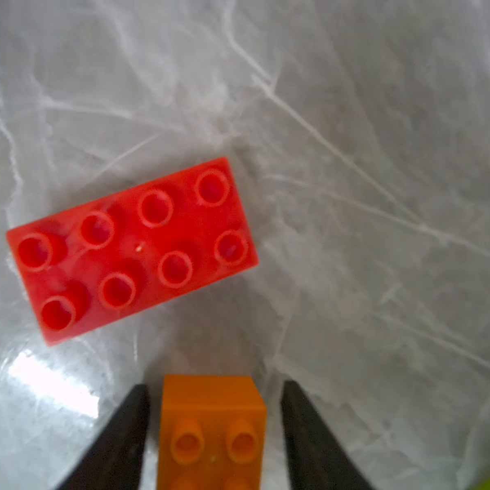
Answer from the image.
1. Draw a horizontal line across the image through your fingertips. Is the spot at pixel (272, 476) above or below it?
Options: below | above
below
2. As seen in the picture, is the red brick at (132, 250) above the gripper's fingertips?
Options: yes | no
yes
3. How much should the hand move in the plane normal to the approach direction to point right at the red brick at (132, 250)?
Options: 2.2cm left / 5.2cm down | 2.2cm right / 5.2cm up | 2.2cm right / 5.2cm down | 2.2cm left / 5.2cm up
2.2cm left / 5.2cm up
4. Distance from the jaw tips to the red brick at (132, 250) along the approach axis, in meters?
0.005m
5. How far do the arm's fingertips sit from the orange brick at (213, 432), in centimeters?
1.4cm
